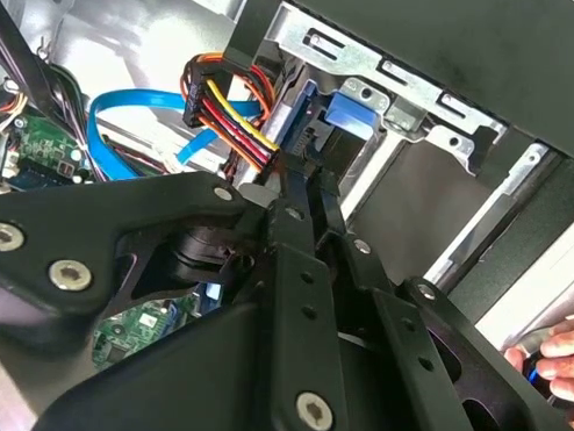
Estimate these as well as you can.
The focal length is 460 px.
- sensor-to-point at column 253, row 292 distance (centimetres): 9.8
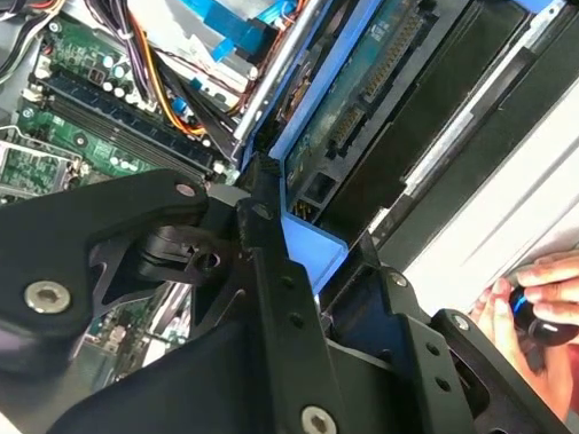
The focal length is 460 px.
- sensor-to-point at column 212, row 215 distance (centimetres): 11.8
